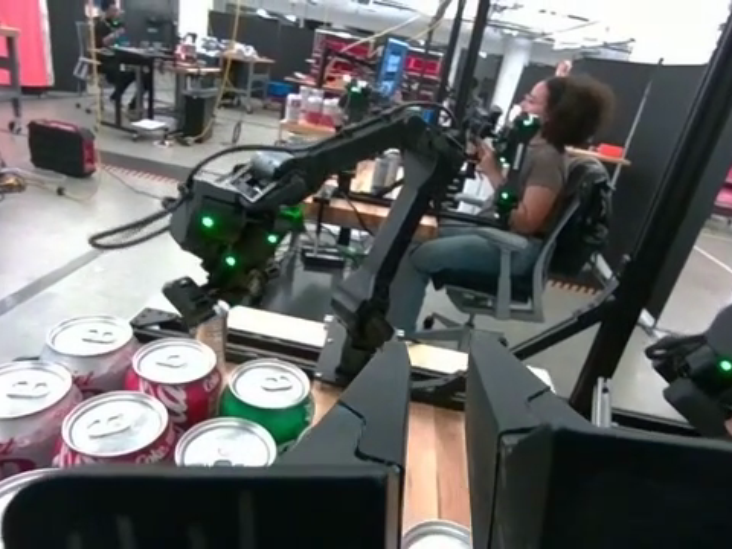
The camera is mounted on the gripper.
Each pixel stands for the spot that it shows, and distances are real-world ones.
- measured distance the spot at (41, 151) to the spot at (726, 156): 16 feet
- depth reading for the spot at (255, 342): 3 feet
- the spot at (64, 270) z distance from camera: 9 feet
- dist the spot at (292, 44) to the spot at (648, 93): 11 feet
